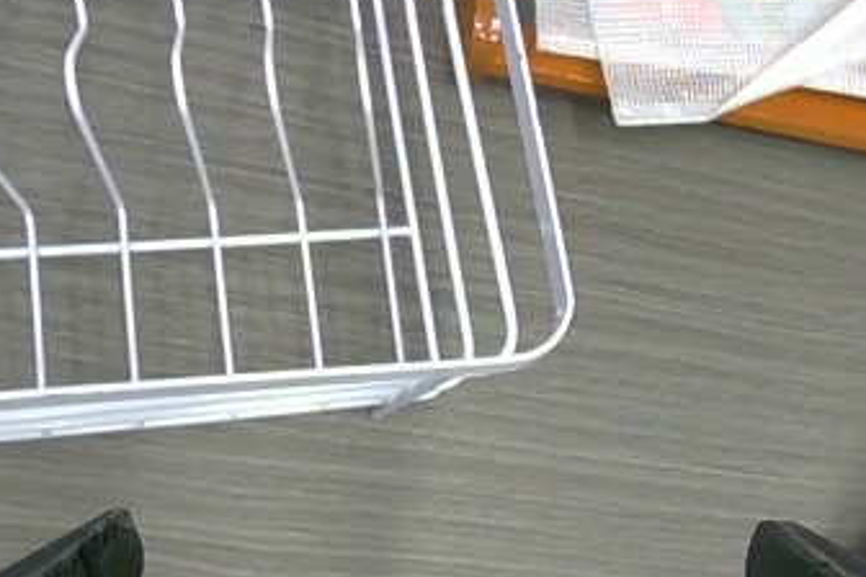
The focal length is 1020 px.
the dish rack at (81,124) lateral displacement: 139 millimetres left
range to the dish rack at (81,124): 367 millimetres
